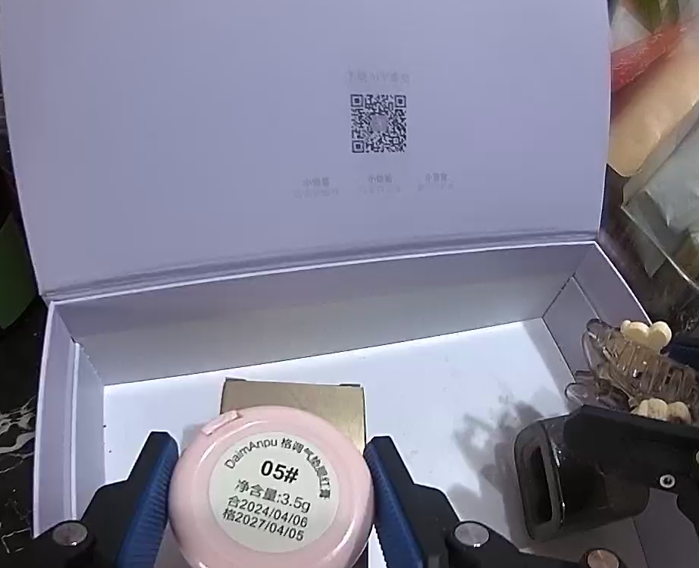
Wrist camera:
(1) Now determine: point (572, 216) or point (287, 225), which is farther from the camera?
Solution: point (572, 216)
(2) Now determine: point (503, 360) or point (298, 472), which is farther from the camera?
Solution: point (503, 360)
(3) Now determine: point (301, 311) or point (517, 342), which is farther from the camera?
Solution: point (517, 342)
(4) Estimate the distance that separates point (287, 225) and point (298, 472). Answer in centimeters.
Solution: 7.6
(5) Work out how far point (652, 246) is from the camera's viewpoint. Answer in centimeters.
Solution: 23.2
